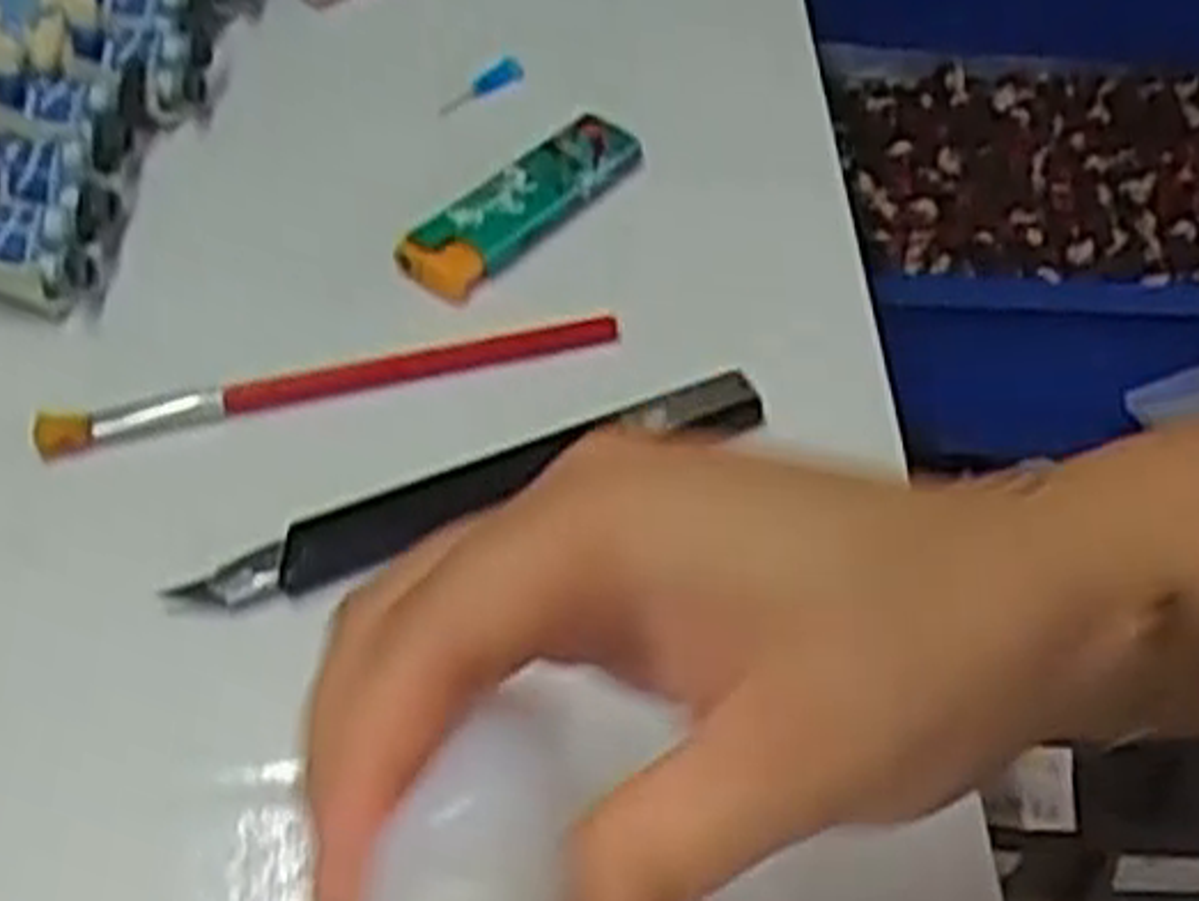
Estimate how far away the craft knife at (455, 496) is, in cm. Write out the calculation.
Edges: (178, 602), (757, 390)
Physical span across the line of sight ~ 14.5 cm
Span in the image = sqrt((757 - 178)**2 + (602 - 390)**2) = 617 px
Focal length ~ 1620 px
Depth = focal length * physical span / span in the image = 1620 * 14.5 / 617 = 38.1 cm
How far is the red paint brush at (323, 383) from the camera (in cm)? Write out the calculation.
Edges: (31, 439), (619, 335)
Physical span across the line of sight ~ 14.9 cm
Span in the image = sqrt((619 - 31)**2 + (439 - 335)**2) = 597 px
Depth = focal length * physical span / span in the image = 1620 * 14.9 / 597 = 40.4 cm
